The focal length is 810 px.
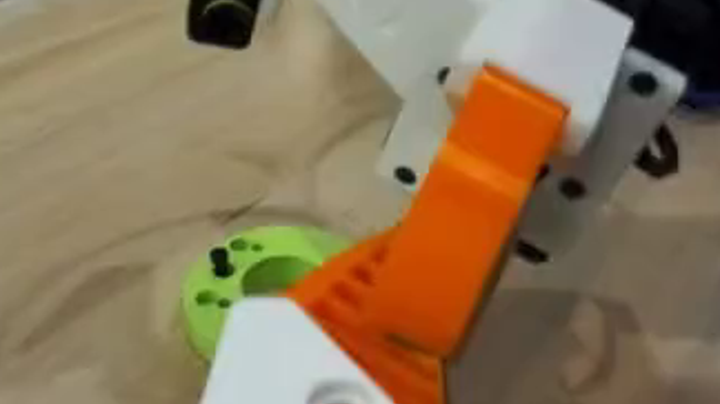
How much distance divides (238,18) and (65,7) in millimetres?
377

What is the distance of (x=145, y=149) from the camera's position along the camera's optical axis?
498 mm

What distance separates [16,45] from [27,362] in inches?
11.89

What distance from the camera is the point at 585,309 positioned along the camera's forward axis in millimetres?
401

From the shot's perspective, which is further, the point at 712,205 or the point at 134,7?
the point at 134,7

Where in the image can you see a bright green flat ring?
[252,280]

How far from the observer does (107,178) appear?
0.47 m

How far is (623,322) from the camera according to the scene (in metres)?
0.40

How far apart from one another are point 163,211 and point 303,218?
75 millimetres

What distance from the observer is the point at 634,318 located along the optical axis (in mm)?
397

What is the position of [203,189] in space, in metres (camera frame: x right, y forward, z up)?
(-0.088, 0.470, 0.007)

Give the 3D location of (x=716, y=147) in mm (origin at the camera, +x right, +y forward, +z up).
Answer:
(239, 522, 37)

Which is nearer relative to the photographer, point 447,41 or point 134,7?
point 447,41

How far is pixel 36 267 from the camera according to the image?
1.366 feet

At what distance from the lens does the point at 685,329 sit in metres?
0.39

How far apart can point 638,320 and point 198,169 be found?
261 mm

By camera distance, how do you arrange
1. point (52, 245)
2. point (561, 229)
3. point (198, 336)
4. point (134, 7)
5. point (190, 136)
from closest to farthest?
1. point (561, 229)
2. point (198, 336)
3. point (52, 245)
4. point (190, 136)
5. point (134, 7)

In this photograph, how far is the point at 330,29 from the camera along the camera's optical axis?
63.1 centimetres
